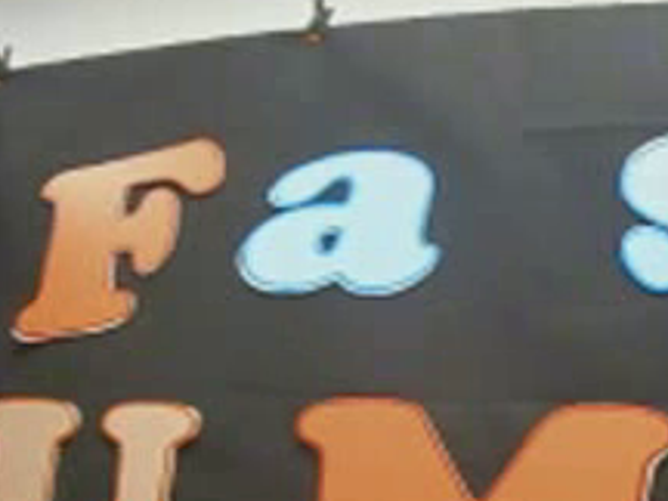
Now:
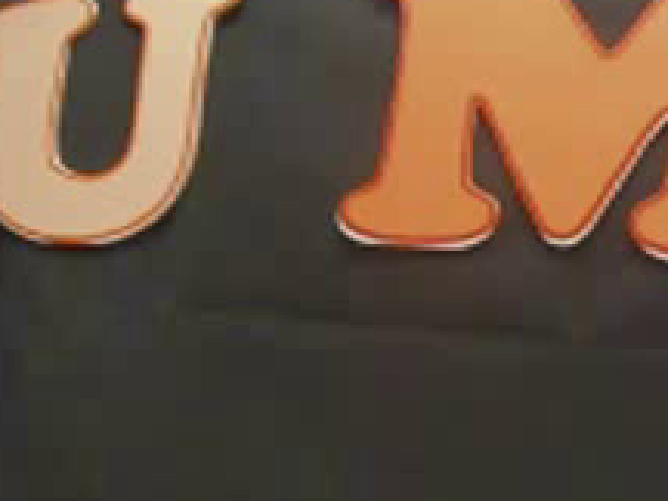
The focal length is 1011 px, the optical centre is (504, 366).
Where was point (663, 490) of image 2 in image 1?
out of view
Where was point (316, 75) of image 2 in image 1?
out of view
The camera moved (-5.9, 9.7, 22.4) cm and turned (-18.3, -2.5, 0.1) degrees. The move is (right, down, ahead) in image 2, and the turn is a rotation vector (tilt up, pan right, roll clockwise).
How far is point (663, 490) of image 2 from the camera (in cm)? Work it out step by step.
Same point in image 1: out of view, so can't triangulate
Depth by eye: about 70.5 cm
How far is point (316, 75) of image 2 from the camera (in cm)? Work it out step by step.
Same point in image 1: out of view, so can't triangulate
Depth by eye: about 77.9 cm
